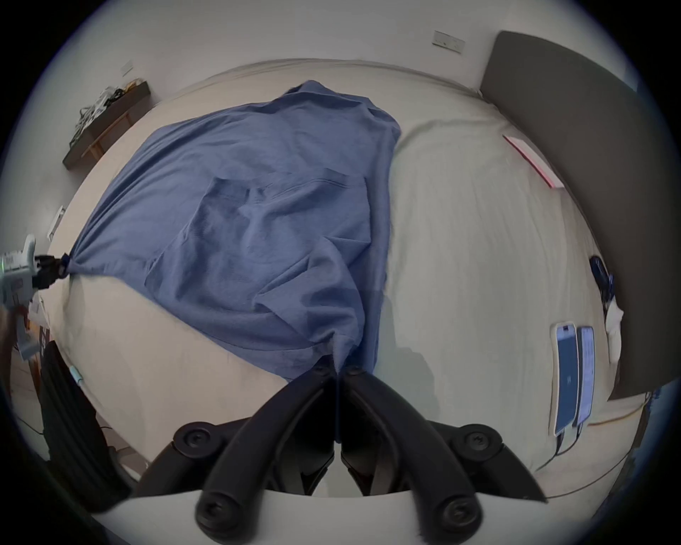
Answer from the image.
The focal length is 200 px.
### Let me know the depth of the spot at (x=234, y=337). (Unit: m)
Approx. 0.144 metres

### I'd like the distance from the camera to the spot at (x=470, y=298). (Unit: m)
Approx. 0.169 metres

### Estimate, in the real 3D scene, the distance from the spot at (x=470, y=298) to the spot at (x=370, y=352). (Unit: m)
Approx. 0.112 metres

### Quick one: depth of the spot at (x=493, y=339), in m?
Approx. 0.153 metres

